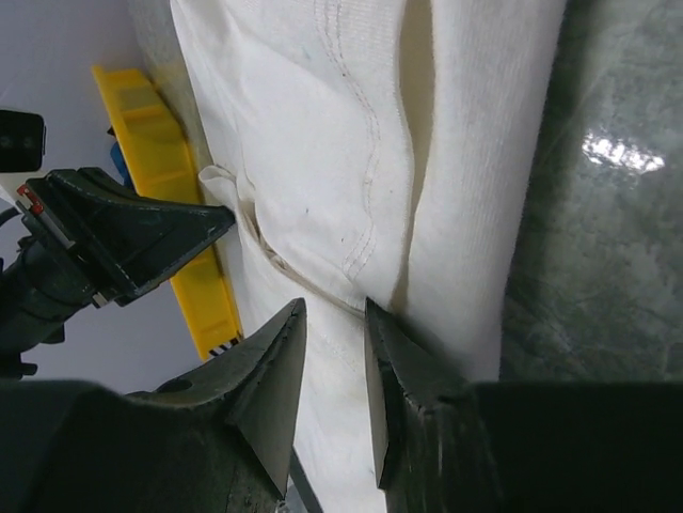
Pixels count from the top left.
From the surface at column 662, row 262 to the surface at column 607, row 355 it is 0.022 m.
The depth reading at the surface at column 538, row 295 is 0.085 m.
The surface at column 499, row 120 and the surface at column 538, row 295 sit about 0.037 m from each other.
